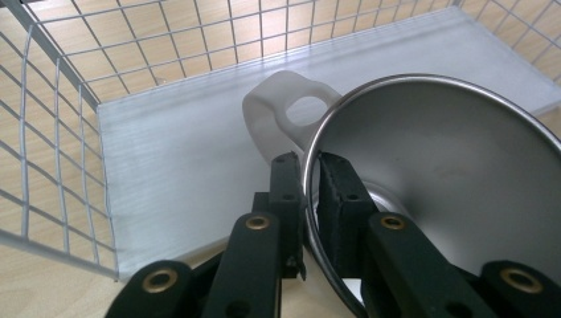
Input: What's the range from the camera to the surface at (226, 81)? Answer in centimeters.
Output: About 26.1 cm.
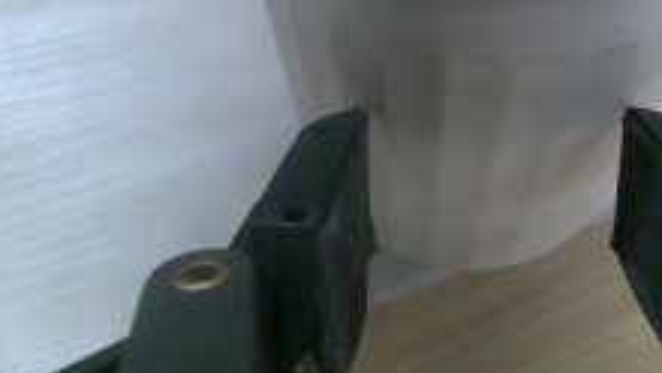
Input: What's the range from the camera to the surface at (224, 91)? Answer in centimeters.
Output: About 19.4 cm.
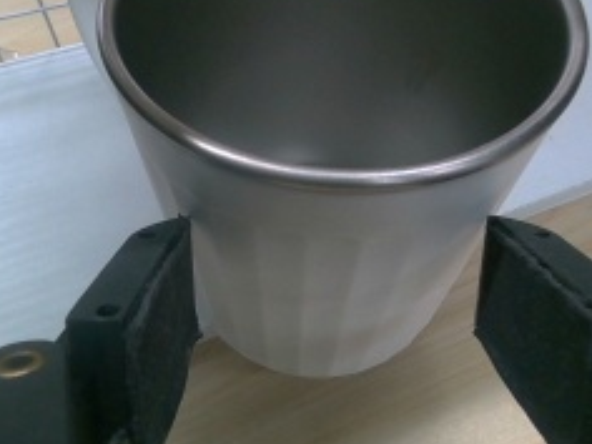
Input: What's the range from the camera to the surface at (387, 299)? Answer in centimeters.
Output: About 10.5 cm.
